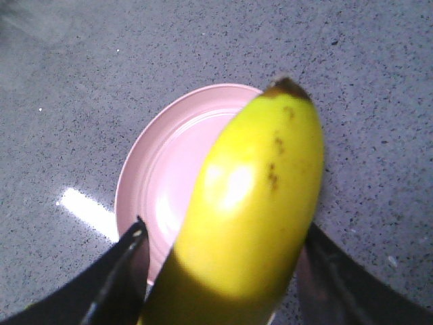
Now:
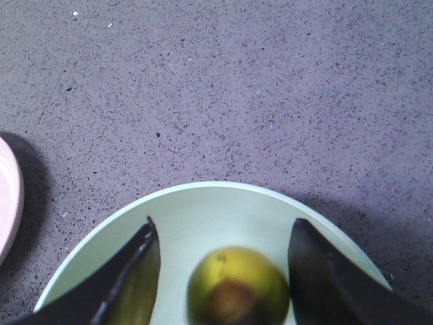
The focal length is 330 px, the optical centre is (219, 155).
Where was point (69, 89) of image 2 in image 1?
[334, 43]
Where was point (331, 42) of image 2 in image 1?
out of view
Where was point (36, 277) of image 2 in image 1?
hidden
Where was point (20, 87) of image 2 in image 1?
[273, 44]
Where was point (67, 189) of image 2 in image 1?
[346, 159]
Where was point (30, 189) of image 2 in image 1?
hidden
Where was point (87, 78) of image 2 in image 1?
[358, 28]
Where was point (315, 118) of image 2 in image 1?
out of view
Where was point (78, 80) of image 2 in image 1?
[346, 32]
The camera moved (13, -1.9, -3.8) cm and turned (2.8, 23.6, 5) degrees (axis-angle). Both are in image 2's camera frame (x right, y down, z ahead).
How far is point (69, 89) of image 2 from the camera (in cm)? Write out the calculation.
Match in image 1: (334, 43)
Lens distortion: small
With the camera's turn undone = (334, 43) rotated by (-2.8, -23.6, -5) degrees = (184, 62)
Disparity in x = 184 - 69 = 115 px
Pixels from centre = 184 - 219 = -35 px
Depth = (focal length · move right - pixels from centre · move ahead) / disparity = (330 · 13 - (-35) · (-3.8)) / 115 = (4290 - 133) / 115 = 4157 / 115 = 36.1 cm
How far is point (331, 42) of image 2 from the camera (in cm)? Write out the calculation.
Match in image 1: out of view, so can't triangulate
Depth by eye ≈ 33.2 cm
